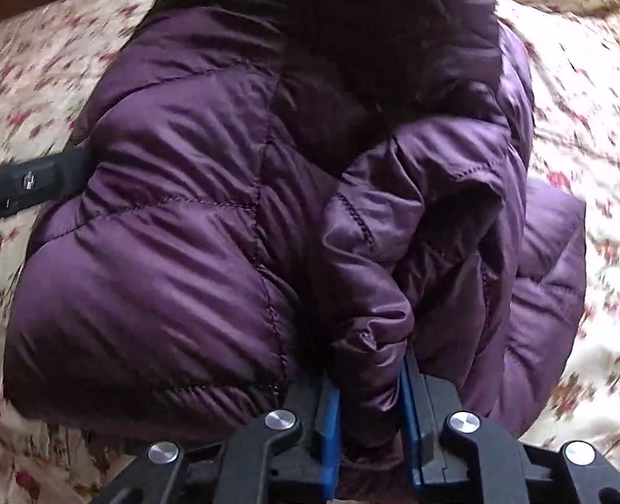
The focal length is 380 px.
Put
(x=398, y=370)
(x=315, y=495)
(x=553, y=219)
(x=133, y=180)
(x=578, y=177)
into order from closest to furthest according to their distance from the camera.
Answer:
(x=315, y=495)
(x=398, y=370)
(x=133, y=180)
(x=553, y=219)
(x=578, y=177)

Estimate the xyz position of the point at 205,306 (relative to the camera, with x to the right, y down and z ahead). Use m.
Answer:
(-0.030, 0.015, 0.105)

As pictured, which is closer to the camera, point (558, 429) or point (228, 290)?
point (228, 290)

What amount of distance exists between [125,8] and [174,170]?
45.1 centimetres

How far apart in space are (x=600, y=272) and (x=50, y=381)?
1.013 ft

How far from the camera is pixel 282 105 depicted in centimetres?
13.3

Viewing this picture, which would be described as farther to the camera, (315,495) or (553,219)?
(553,219)

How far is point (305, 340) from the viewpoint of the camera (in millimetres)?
110

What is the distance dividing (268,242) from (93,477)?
16.5 cm

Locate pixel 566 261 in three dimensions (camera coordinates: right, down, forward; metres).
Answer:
(0.129, 0.004, 0.161)

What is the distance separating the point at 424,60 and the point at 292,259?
84 millimetres

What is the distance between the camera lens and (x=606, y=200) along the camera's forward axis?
9.37 inches

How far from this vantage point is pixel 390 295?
0.308 feet

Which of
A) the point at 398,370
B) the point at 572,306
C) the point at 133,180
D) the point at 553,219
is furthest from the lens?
the point at 553,219

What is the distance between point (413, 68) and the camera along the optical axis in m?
0.122

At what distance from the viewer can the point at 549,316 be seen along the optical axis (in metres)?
0.145

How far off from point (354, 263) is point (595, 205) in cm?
25.5

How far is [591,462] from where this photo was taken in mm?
50

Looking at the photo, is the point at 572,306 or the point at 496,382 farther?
the point at 572,306

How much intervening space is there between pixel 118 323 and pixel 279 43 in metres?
0.122

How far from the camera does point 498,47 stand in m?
0.123

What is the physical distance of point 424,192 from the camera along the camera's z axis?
10.5 cm

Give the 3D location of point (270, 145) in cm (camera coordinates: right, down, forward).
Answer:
(-1.4, -3.7, 12.9)
